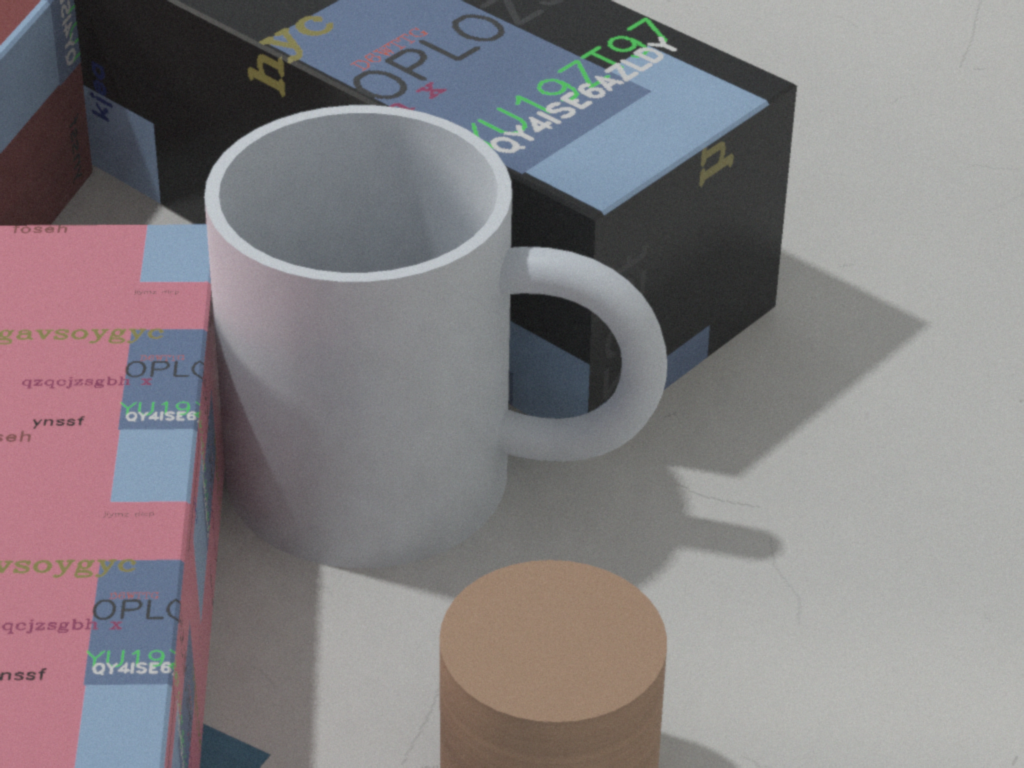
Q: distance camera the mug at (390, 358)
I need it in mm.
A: around 547 mm
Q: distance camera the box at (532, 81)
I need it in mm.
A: around 617 mm
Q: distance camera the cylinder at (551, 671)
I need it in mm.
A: around 502 mm
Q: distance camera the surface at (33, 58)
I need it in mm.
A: around 653 mm
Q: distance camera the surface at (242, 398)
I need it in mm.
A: around 569 mm
